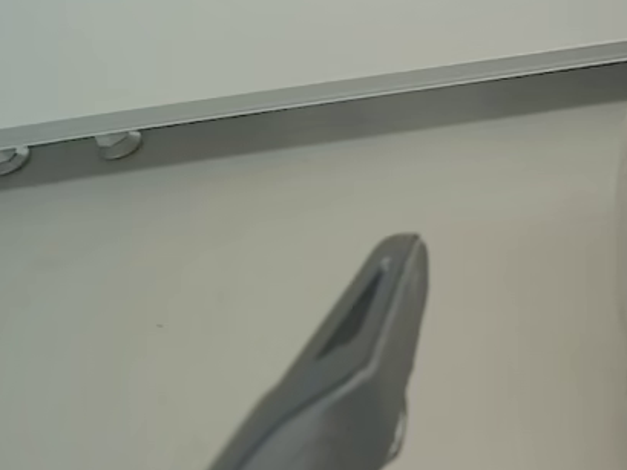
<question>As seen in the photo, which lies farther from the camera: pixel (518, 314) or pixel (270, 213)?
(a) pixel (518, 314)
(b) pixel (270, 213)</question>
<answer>b</answer>
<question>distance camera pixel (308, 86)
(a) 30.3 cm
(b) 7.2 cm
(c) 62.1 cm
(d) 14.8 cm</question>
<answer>c</answer>
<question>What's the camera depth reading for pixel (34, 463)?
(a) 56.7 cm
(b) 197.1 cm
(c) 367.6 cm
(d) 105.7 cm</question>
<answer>a</answer>
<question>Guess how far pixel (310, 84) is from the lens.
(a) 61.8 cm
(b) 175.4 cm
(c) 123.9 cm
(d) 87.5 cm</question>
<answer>a</answer>
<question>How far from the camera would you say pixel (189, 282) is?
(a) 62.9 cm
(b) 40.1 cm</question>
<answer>a</answer>
